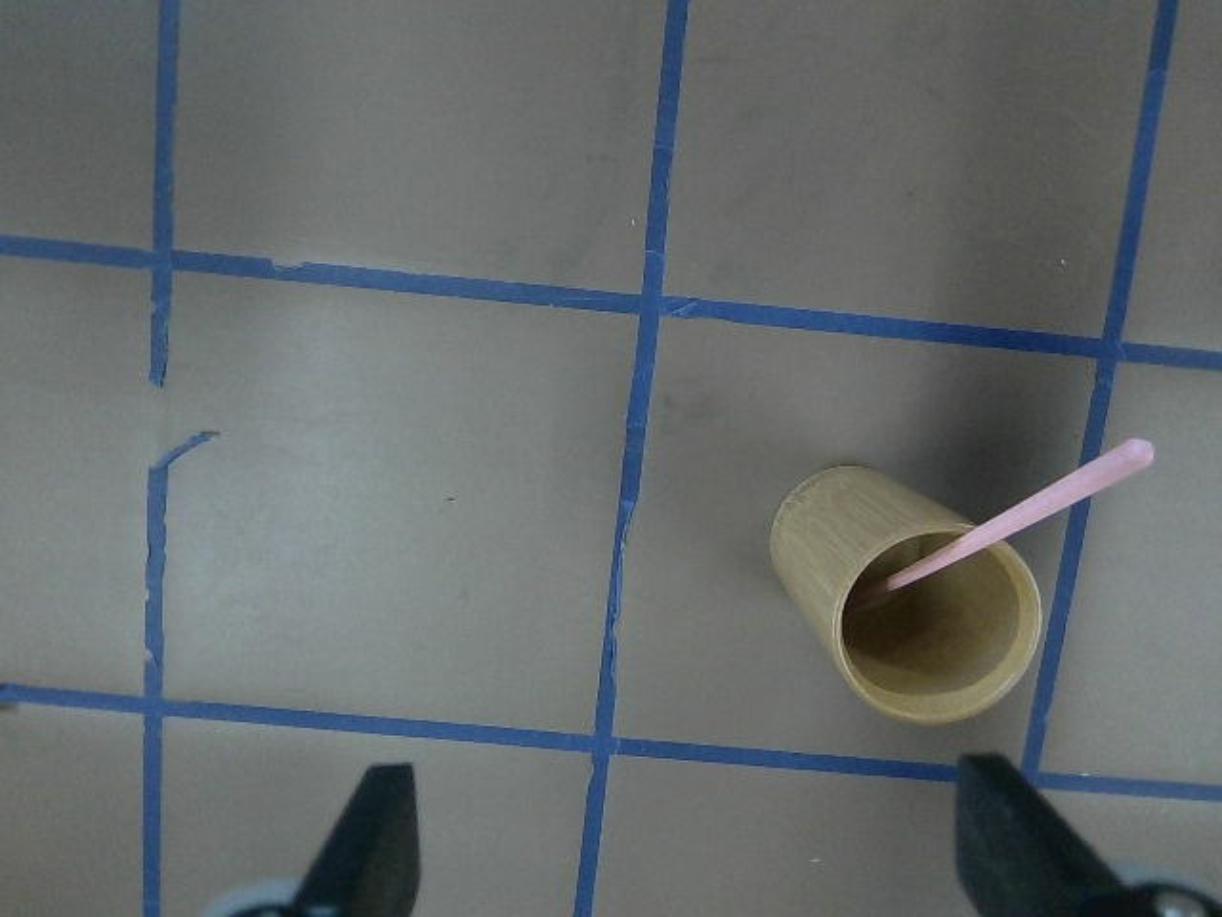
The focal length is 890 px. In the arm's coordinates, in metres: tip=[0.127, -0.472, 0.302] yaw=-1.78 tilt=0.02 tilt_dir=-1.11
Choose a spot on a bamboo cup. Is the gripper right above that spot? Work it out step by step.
Bamboo cup: at (917, 621)
Going straight down, the gripper lands at: (632, 509)
Error right in the picture: about 0.137 m
Error up in the picture: about -0.052 m
Picture right, in the arm's axes = (cos(yaw), sin(yaw)) = (cos(-1.78), sin(-1.78)) = (-0.208, -0.978)
Picture up, in the arm's axes = (-sin(yaw), cos(yaw)) = (0.978, -0.208)
Move = error right * picture right + error up * picture up = 0.137 * (-0.208, -0.978) + (-0.052) * (0.978, -0.208) = (-0.079, -0.123) m
Target = tip + move = (0.127, -0.472) + (-0.079, -0.123) = (0.048, -0.595) m
Length of the move = sqrt((-0.079)^2 + (-0.123)^2) = 0.146 m
Lined up (within 0.02 m)? 0.146 >= 0.02, so no
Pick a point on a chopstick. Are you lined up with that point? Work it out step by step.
Chopstick: at (1032, 512)
Going straight down, the gripper lands at: (632, 509)
Error right in the picture: about 0.129 m
Error up in the picture: about 0.022 m
Picture right, in the arm's axes = (cos(yaw), sin(yaw)) = (cos(-1.78), sin(-1.78)) = (-0.208, -0.978)
Picture up, in the arm's axes = (-sin(yaw), cos(yaw)) = (0.978, -0.208)
Move = error right * picture right + error up * picture up = 0.129 * (-0.208, -0.978) + 0.022 * (0.978, -0.208) = (-0.005, -0.131) m
Target = tip + move = (0.127, -0.472) + (-0.005, -0.131) = (0.122, -0.603) m
Length of the move = sqrt((-0.005)^2 + (-0.131)^2) = 0.131 m
Lined up (within 0.02 m)? 0.131 >= 0.02, so no
